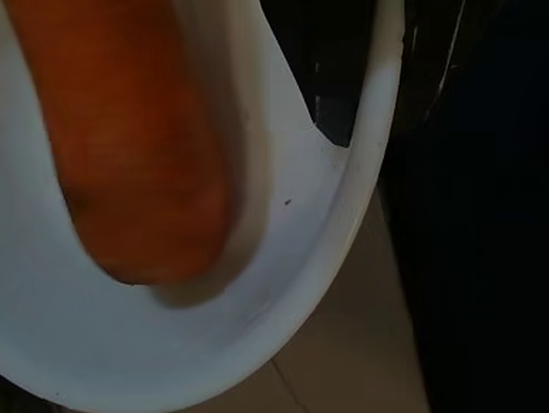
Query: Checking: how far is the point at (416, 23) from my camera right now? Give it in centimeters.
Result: about 6.5 centimeters
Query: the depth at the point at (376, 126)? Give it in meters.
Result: about 0.070 meters
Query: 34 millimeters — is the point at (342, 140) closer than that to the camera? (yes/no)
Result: no
